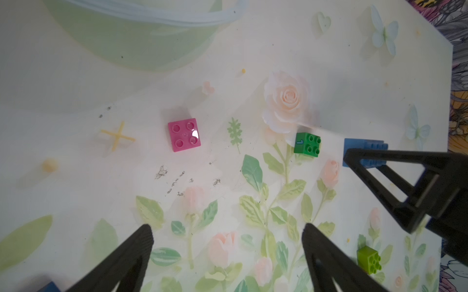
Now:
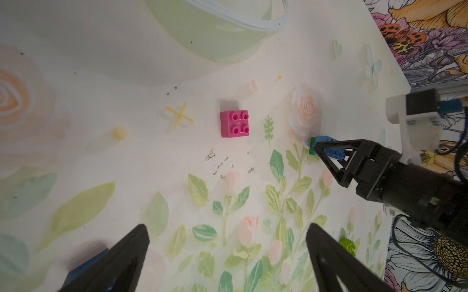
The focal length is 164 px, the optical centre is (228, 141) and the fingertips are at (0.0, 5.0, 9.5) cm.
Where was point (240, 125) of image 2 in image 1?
[186, 137]
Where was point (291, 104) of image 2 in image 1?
[264, 98]
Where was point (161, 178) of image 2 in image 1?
[105, 204]
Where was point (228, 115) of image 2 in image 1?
[170, 127]
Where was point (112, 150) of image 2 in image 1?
[45, 183]
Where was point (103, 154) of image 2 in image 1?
[36, 188]
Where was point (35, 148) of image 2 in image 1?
out of view
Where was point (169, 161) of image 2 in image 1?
[111, 186]
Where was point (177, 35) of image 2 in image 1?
[105, 53]
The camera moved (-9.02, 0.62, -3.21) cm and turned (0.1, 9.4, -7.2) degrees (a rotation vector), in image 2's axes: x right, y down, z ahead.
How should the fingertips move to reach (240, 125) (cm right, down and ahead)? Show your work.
In image 1: (186, 137)
Lens distortion: small
Corrected for the turn = (186, 137) rotated by (-0.1, -9.4, 7.2) degrees = (157, 130)
Disparity in x = 157 - 240 = -83 px
Pixels from centre = 157 - 228 = -71 px
Depth = (focal length * move right - pixels from centre * move ahead) / disparity = (164 * (-9.02) - (-71) * (-3.21)) / (-83) = (-1479.28 - 227.91) / (-83) = -1707.19 / (-83) = 20.6 cm
Right of the camera ~ 1.4 cm
Down from the camera ~ -1.8 cm
From the fingertips = (right, down, depth) - fingertips = (1.4, -1.8, 20.6) - (0.0, 5.0, 9.5) = (1.4, -6.8, 11.1) cm
Between the fingers? no
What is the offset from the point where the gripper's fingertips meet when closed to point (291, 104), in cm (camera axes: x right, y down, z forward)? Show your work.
In image 1: (264, 98)
Lens distortion: small
Corrected for the turn = (264, 98) rotated by (-0.1, -9.4, 7.2) degrees = (242, 102)
Disparity in x = 242 - 291 = -49 px
Pixels from centre = 242 - 228 = 14 px
Depth = (focal length * move right - pixels from centre * move ahead) / disparity = (164 * (-9.02) - 14 * (-3.21)) / (-49) = (-1479.28 - (-44.94)) / (-49) = -1434.34 / (-49) = 29.3 cm
Right of the camera ~ 11.3 cm
Down from the camera ~ -6.3 cm
From the fingertips = (right, down, depth) - fingertips = (11.3, -6.3, 29.3) - (0.0, 5.0, 9.5) = (11.3, -11.3, 19.8) cm
Between the fingers? no
